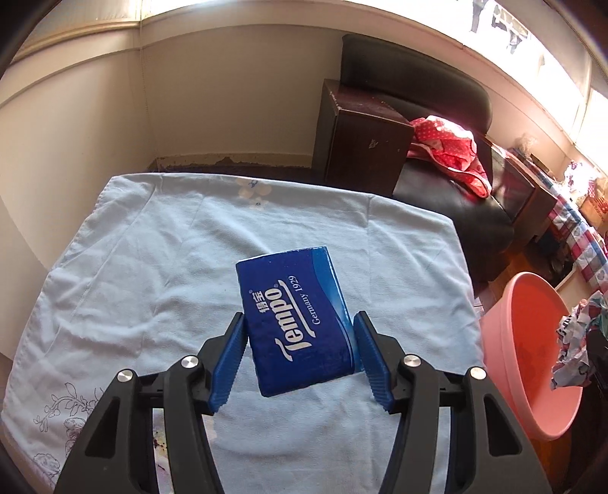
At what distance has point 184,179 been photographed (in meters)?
0.282

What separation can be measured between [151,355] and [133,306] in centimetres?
5.6

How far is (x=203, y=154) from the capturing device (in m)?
1.188

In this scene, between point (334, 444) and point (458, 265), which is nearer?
point (334, 444)

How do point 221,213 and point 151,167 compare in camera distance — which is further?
point 151,167

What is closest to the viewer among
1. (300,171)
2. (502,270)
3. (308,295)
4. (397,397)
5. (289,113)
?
(397,397)

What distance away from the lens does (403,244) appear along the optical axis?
258 millimetres

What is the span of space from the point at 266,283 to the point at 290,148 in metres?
1.248

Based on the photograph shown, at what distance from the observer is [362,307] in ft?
0.673

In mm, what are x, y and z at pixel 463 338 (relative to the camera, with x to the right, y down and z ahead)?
(159, 79, 180)

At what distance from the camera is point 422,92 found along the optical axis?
28.37 inches

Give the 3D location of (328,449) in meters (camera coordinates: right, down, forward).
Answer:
(0.019, 0.136, 0.125)

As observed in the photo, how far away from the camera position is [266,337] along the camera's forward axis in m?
0.105

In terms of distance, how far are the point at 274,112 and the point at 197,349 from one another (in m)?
1.178

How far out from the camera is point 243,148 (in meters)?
1.192

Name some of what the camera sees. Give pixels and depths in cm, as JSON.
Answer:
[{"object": "Tempo tissue pack", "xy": [296, 319], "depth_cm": 11.0}]

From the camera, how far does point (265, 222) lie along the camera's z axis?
0.261 m

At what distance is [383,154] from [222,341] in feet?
1.714
